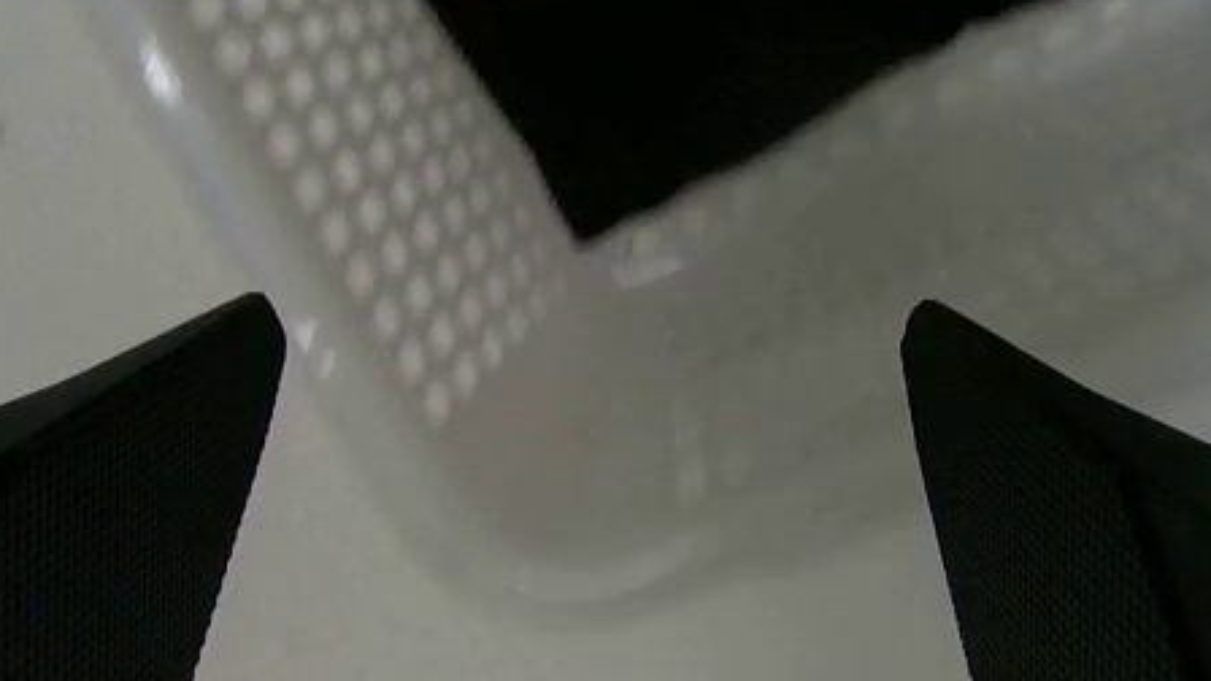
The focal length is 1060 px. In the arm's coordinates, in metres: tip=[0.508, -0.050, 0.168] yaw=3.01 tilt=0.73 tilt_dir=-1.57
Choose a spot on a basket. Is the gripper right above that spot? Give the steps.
Basket: at (309, 131)
Spot straight below the gripper: (666, 182)
Offset right in the image ≈ -0.072 m
Offset up in the image ≈ 0.018 m
Image right, in the arm's axes = (cos(yaw), sin(yaw)) = (cos(3.01), sin(3.01)) = (-0.991, 0.131)
Image up, in the arm's axes = (-sin(yaw), cos(yaw)) = (-0.131, -0.991)
Move = offset right × image right + offset up × image up = -0.072 × (-0.991, 0.131) + 0.018 × (-0.131, -0.991) = (0.069, -0.027) m
Target = tip + move = (0.508, -0.050) + (0.069, -0.027) = (0.577, -0.077) m
Distance to move = √(0.069² + (-0.027)²) = 0.074 m
Lined up (within 0.02 m)? 0.074 ≥ 0.02, so no
